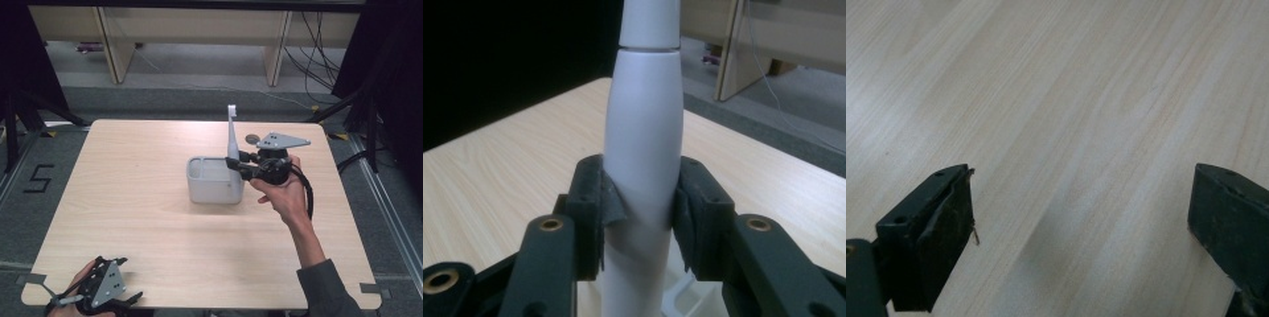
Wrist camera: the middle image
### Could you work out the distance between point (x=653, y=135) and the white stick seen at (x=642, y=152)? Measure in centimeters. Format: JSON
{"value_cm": 0.6}

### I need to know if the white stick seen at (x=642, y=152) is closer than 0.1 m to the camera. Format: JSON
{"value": true}

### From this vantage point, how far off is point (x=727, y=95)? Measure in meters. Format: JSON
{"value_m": 1.747}

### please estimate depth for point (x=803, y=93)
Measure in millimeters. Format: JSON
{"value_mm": 1795}

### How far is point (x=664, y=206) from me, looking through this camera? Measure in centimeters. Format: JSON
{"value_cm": 9.2}

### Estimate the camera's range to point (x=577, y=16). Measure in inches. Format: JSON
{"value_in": 27.9}

